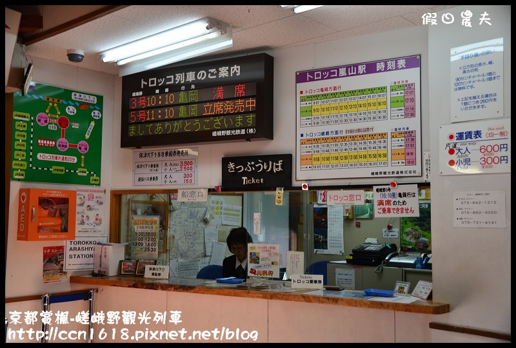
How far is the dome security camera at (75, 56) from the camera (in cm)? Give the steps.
Edges: (66, 55), (84, 55)
Real span ≈ 15.1 cm
Span in pixels = 84 - 66 = 18 px
Focal length ≈ 520 px
Distance = focal length · real span / span in pixels = 520 · 15.1 / 18 = 436.2 cm
